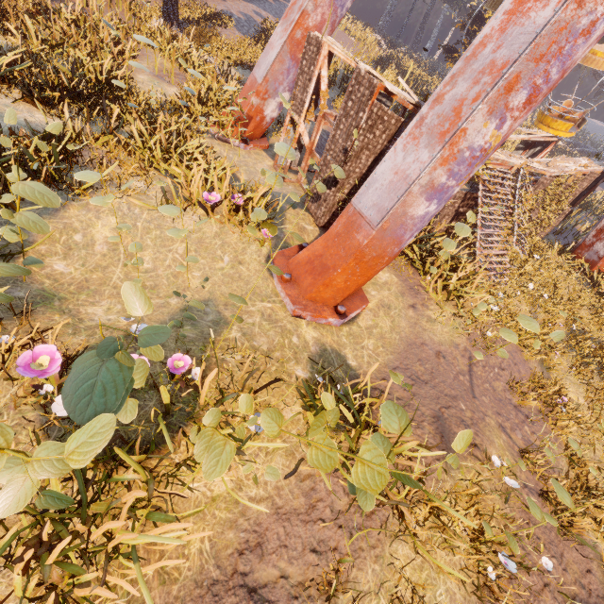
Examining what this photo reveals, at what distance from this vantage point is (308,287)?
23.0 ft

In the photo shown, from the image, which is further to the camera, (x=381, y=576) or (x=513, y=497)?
(x=513, y=497)

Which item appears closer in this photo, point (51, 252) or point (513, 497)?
point (513, 497)

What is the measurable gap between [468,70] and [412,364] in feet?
19.3

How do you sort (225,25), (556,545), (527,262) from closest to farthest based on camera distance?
(556,545)
(527,262)
(225,25)

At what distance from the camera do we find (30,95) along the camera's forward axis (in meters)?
7.91

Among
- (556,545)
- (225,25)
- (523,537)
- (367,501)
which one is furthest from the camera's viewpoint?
(225,25)

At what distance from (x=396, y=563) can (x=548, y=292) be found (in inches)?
452

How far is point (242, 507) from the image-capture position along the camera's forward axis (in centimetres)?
432

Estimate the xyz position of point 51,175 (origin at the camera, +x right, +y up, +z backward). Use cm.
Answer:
(-541, 274, -652)

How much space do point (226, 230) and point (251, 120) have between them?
20.5ft

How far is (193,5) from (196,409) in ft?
79.2

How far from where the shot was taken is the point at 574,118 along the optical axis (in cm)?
1265

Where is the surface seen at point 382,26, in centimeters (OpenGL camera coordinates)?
(1170, 3988, -4378)

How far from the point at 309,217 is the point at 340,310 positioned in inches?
141

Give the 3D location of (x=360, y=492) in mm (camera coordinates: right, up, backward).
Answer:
(738, -2380, -3779)

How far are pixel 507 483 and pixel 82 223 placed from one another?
31.6 feet

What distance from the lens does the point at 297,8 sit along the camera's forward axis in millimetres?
9547

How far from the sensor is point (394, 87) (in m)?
6.77

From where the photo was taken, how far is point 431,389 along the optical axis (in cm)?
673

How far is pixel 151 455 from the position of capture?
3.62m

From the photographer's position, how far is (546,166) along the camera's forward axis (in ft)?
38.9

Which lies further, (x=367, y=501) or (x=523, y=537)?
(x=523, y=537)
